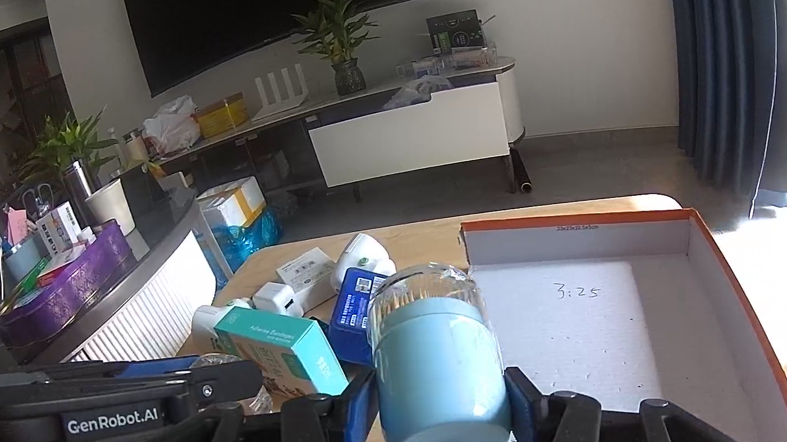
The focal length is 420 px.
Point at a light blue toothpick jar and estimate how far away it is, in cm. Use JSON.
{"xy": [438, 369], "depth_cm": 11.3}
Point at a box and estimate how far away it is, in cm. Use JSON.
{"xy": [732, 288], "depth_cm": 24.9}
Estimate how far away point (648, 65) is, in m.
1.336
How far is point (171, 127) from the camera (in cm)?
136.4
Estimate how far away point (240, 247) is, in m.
1.275
